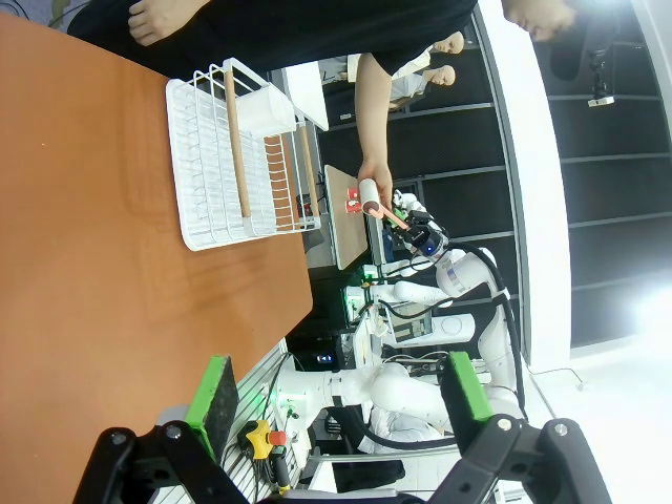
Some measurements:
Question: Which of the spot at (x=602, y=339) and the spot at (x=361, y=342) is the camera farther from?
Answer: The spot at (x=602, y=339).

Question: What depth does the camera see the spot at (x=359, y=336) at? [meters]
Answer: Approximately 2.20 meters.

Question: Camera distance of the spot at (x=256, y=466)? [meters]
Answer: Approximately 0.85 meters.

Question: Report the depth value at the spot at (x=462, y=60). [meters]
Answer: Approximately 3.38 meters.

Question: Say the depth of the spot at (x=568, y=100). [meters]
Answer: Approximately 3.18 meters.

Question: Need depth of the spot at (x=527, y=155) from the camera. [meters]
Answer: Approximately 3.36 meters.

